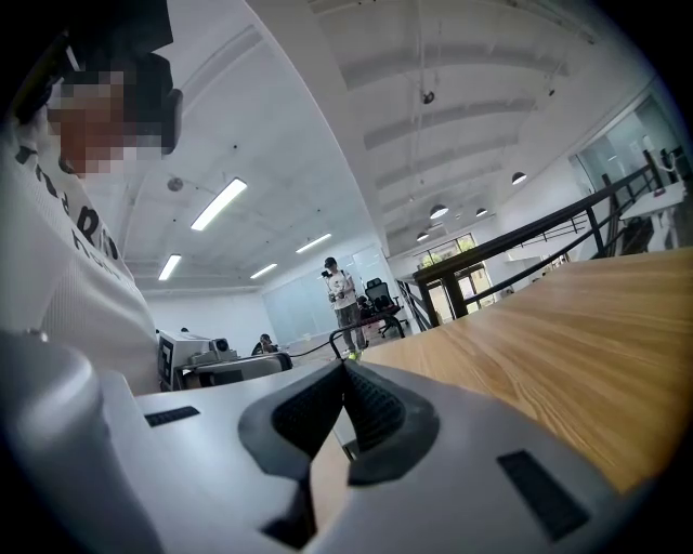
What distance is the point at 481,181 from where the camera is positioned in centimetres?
458.2

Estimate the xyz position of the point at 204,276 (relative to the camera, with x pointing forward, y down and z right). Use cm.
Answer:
(434.3, -5.3, -460.8)

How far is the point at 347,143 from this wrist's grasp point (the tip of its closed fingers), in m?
1.524

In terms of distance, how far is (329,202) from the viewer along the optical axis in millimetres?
4371

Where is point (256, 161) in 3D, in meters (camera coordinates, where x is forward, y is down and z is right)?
(2.231, -1.986, -1.527)

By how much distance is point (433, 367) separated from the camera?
0.398 meters

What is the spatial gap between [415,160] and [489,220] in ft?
16.741

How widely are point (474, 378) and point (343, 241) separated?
578.3 centimetres

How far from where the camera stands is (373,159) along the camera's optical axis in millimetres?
3155

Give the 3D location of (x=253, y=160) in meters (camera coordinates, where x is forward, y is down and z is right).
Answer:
(2.194, -1.986, -1.550)

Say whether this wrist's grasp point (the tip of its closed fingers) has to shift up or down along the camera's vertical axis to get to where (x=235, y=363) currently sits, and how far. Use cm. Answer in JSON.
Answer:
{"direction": "down", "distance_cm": 3.4}

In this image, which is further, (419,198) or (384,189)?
(419,198)

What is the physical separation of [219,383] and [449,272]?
0.935m

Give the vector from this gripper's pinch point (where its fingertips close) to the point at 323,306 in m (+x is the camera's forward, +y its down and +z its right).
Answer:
(5.677, 0.981, -0.803)

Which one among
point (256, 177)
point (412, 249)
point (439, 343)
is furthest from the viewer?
point (412, 249)

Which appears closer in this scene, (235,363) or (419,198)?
(235,363)

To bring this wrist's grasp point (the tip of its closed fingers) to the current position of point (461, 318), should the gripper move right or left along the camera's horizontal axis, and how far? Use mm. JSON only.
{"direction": "right", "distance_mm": 534}

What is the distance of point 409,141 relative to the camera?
2.798m

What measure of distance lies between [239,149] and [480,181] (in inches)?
292.34

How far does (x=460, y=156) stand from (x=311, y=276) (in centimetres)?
624.9

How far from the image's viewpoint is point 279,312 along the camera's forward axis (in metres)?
6.033

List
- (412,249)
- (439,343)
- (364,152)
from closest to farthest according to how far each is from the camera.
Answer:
(439,343)
(364,152)
(412,249)

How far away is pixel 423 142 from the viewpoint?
286.8 centimetres

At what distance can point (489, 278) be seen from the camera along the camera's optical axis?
5906 millimetres

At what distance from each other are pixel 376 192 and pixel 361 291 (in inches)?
154.37

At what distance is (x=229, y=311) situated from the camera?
5056 mm

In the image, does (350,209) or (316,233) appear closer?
(350,209)
